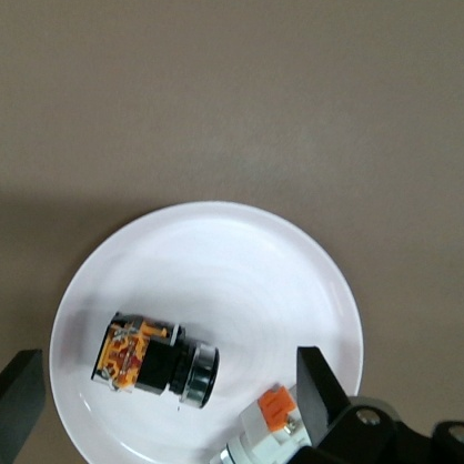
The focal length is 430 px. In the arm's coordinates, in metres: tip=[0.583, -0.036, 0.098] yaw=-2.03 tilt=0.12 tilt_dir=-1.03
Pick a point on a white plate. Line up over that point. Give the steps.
White plate: pixel (225, 270)
Where the gripper would land: (168, 295)
Error right in the picture ≈ 0.035 m
Error up in the picture ≈ 0.015 m
Picture right, in the arm's axes = (cos(yaw), sin(yaw)) = (cos(-2.03), sin(-2.03)) = (-0.443, -0.896)
Picture up, in the arm's axes = (-sin(yaw), cos(yaw)) = (0.896, -0.443)
Move = error right × picture right + error up × picture up = 0.035 × (-0.443, -0.896) + 0.015 × (0.896, -0.443) = (-0.002, -0.038) m
Target = tip + move = (0.583, -0.036) + (-0.002, -0.038) = (0.581, -0.074) m
Distance to move = √((-0.002)² + (-0.038)²) = 0.038 m
Lined up before moving (within 0.02 m)? 0.038 ≥ 0.02, so no
